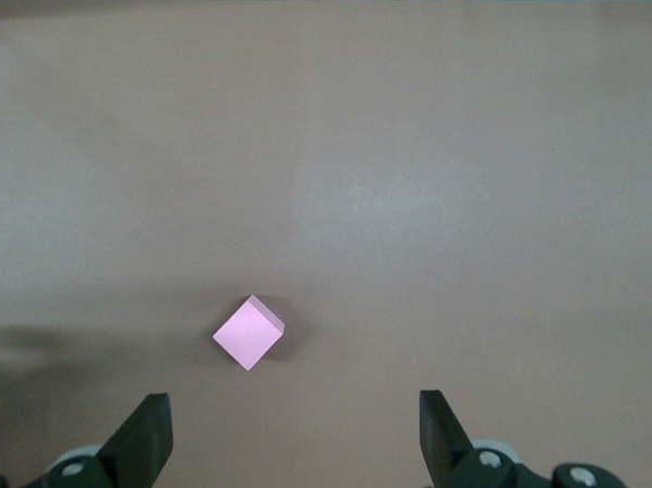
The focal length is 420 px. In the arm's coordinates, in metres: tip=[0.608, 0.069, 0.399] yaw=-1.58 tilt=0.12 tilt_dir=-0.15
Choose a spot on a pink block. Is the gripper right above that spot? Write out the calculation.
Pink block: pixel (248, 334)
Spot straight below the gripper: (309, 289)
Offset right in the picture ≈ -0.072 m
Offset up in the picture ≈ -0.048 m
Picture right, in the arm's axes = (cos(yaw), sin(yaw)) = (cos(-1.58), sin(-1.58)) = (-0.009, -1.000)
Picture up, in the arm's axes = (-sin(yaw), cos(yaw)) = (1.000, -0.009)
Move = offset right × picture right + offset up × picture up = -0.072 × (-0.009, -1.000) + (-0.048) × (1.000, -0.009) = (-0.047, 0.072) m
Target = tip + move = (0.608, 0.069) + (-0.047, 0.072) = (0.561, 0.141) m
Distance to move = √((-0.047)² + 0.072²) = 0.086 m
Lined up (within 0.02 m)? 0.086 ≥ 0.02, so no
